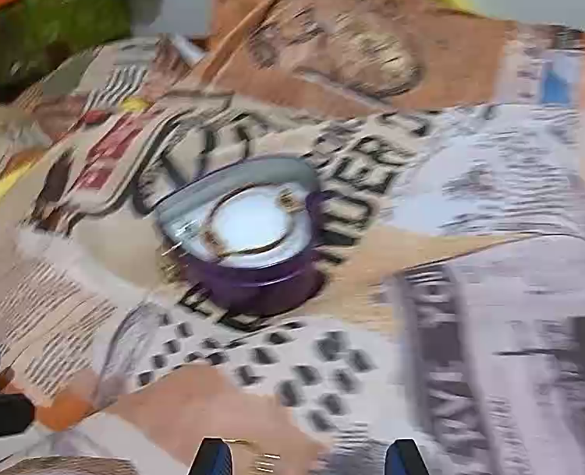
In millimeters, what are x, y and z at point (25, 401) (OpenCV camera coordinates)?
(-115, 64, 174)

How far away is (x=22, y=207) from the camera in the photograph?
0.36 m

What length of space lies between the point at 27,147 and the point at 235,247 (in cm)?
73.1

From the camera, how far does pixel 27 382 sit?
21.4 centimetres

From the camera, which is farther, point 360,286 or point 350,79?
point 350,79

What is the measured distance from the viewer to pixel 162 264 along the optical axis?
29.0cm

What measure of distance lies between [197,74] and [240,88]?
5.9 cm

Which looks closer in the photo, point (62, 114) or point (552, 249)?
point (552, 249)

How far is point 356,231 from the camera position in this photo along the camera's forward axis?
11.55 inches

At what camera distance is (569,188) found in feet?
0.98

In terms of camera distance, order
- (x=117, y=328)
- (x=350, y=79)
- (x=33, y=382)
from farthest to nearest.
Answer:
(x=350, y=79) > (x=117, y=328) > (x=33, y=382)

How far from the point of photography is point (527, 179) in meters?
0.32

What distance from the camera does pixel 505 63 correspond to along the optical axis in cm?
62.3

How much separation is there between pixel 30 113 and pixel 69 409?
3.108 ft

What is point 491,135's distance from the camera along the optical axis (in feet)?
1.22

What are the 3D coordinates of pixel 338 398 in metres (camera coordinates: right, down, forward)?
(0.017, 0.060, 0.175)
